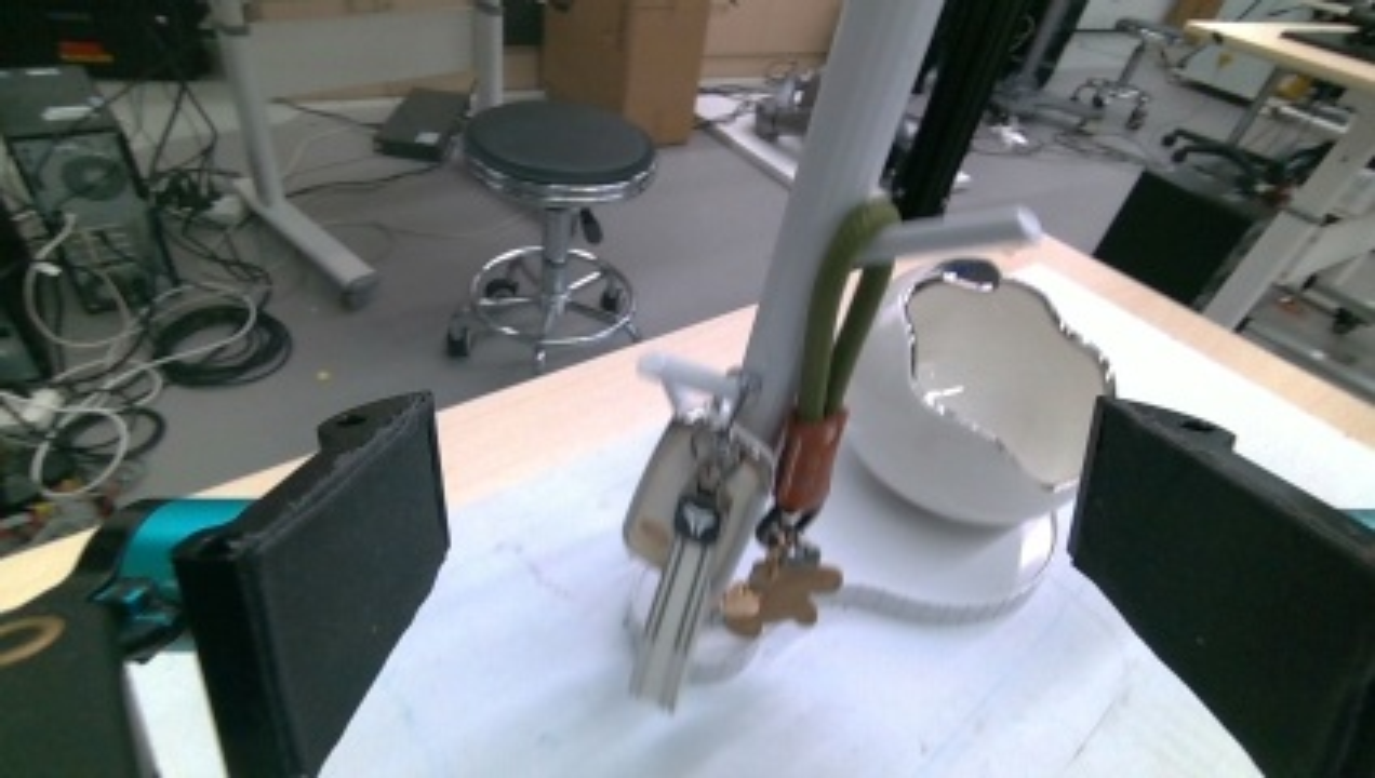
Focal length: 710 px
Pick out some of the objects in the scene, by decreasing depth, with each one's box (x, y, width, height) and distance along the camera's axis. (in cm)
1. black office chair: [1161, 84, 182, 107]; 304.2 cm
2. cardboard box: [542, 0, 168, 146]; 207.5 cm
3. black computer tower: [1093, 169, 181, 139]; 187.2 cm
4. white metal stand: [211, 0, 168, 308]; 150.7 cm
5. black computer tower: [0, 68, 175, 243]; 114.2 cm
6. black computer tower: [0, 201, 52, 188]; 111.4 cm
7. black round stool: [448, 100, 207, 270]; 107.9 cm
8. white cracked eggshell bowl: [846, 259, 266, 269]; 39.7 cm
9. green cord keychain: [723, 198, 179, 437]; 25.4 cm
10. silver keychain: [626, 360, 146, 350]; 21.7 cm
11. white metal stand: [739, 0, 205, 441]; 14.9 cm

